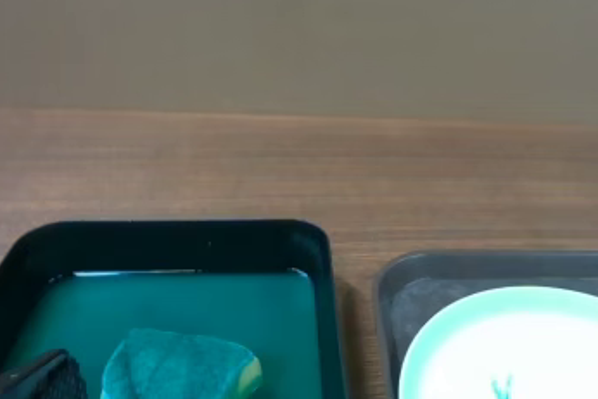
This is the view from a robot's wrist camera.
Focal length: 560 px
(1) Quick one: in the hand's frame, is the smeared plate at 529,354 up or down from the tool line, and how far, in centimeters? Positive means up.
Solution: -16.3
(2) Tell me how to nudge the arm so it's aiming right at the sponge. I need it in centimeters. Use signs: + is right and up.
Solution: -8.6, -12.7
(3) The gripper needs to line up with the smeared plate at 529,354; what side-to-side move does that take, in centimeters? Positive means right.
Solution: 9.7
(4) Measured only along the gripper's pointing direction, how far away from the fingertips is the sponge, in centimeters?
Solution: 12.4
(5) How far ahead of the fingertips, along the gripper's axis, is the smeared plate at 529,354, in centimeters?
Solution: 17.8
